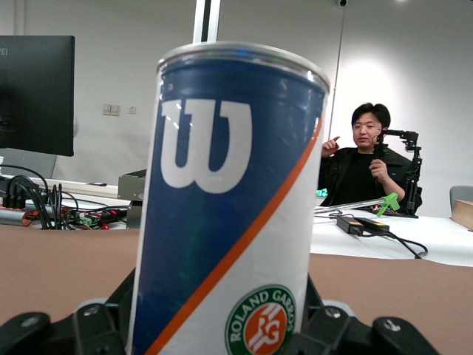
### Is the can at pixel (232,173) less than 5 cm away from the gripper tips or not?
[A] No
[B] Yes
[A]

